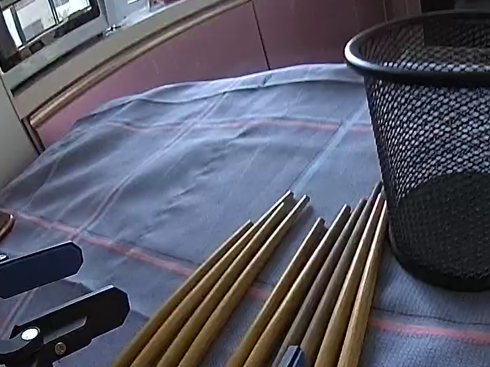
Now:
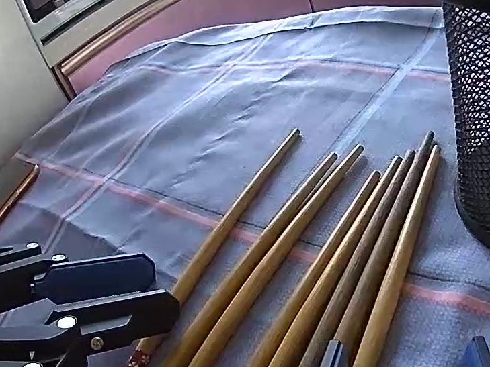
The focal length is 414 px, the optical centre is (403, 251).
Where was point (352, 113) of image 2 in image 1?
[300, 167]
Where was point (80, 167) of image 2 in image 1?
[55, 218]
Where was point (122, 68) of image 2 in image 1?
[89, 123]
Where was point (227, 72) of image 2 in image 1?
[188, 130]
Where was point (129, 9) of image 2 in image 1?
[94, 63]
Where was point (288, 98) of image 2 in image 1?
[243, 155]
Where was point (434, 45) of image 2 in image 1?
hidden
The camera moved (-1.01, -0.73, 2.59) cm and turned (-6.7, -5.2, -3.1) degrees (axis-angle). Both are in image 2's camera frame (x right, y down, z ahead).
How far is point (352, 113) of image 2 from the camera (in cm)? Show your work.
Same point in image 1: (300, 167)
Lens distortion: too large to triangulate
Estimated depth ≈ 23.2 cm
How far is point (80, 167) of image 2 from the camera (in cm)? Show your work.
Same point in image 1: (55, 218)
Lens distortion: too large to triangulate
Estimated depth ≈ 26.0 cm
